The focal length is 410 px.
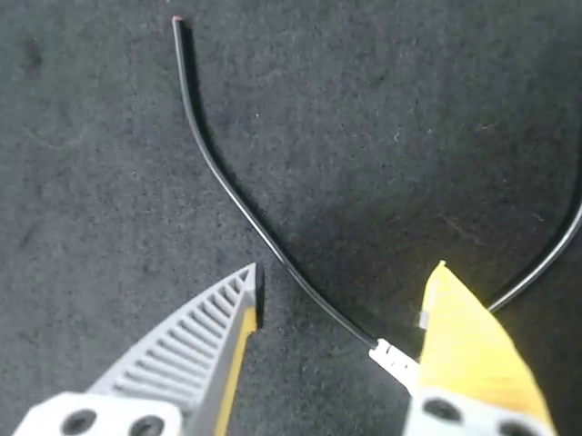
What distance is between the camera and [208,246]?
0.472 feet

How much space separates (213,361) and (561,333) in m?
0.12

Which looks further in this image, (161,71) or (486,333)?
(161,71)

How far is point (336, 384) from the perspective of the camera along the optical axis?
0.474 feet

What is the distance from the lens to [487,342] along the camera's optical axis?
0.09 m

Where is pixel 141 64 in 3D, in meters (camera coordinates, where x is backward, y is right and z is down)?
(-0.140, -0.047, -0.050)

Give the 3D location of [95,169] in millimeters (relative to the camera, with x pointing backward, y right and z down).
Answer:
(-145, -65, -15)

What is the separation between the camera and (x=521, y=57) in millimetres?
130

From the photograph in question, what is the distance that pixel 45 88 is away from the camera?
14.4 cm

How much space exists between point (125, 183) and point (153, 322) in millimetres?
50

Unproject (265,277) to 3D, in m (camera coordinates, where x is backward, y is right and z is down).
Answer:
(-0.144, -0.006, 0.023)

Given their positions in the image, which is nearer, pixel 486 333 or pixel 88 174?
pixel 486 333

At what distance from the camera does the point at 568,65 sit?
0.422ft

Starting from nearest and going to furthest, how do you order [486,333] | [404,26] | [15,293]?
[486,333] < [404,26] < [15,293]

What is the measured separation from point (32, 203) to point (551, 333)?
7.23 inches

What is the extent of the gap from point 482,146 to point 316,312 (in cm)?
7.7

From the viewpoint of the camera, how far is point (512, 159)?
133 millimetres

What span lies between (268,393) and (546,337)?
9.5 centimetres

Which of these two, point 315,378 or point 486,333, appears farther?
point 315,378

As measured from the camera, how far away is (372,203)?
0.452 feet

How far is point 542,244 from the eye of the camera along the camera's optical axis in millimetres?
134

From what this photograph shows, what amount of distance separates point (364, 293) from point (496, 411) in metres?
0.07

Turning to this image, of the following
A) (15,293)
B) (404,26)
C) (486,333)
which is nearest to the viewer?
(486,333)
